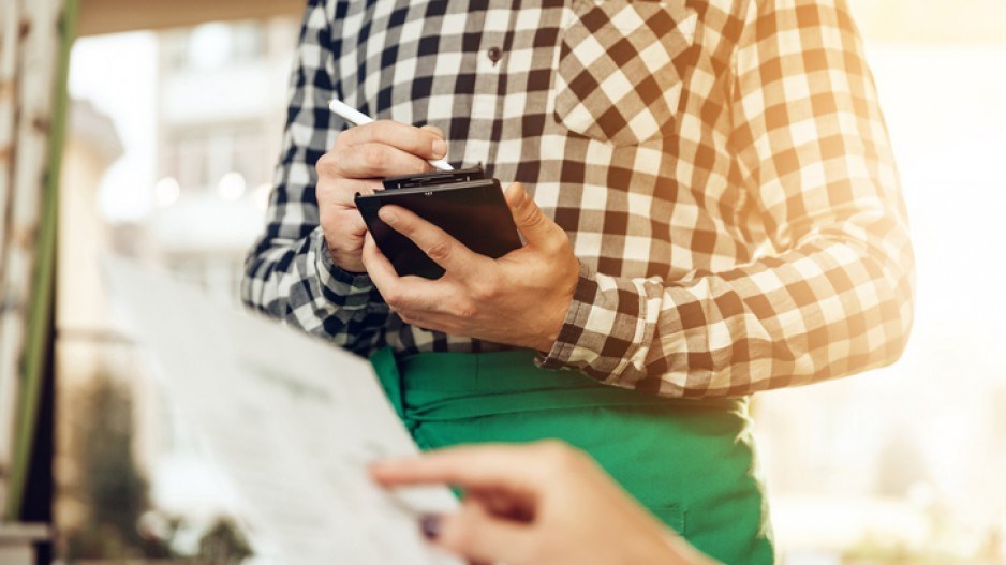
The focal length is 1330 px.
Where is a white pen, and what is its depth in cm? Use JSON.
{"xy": [367, 119], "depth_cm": 100.9}
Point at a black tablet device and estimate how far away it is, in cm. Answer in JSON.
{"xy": [446, 211], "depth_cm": 91.5}
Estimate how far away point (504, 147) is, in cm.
113.7
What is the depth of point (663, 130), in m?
1.13
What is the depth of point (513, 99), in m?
1.15
